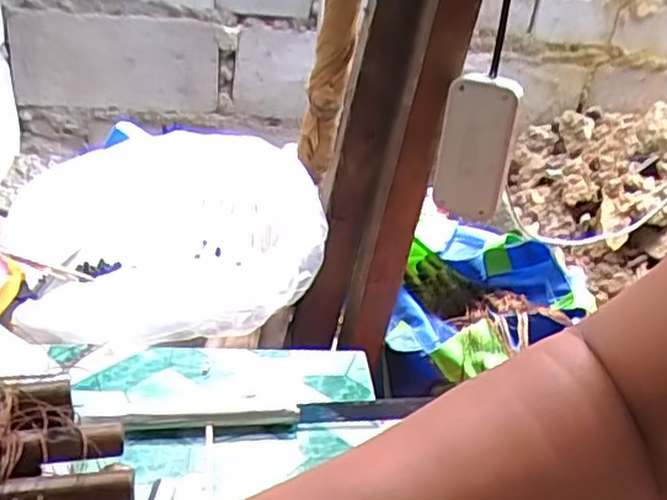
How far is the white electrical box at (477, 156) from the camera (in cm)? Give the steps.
Endpoints: (487, 75), (459, 217)
True size ≈ 12.2 cm
Size in the image = √((487 - 459)² + (217 - 75)²) = 145 px
Focal length ≈ 700 px
Depth = focal length × true size / size in the image = 700 × 12.2 / 145 = 58.9 cm
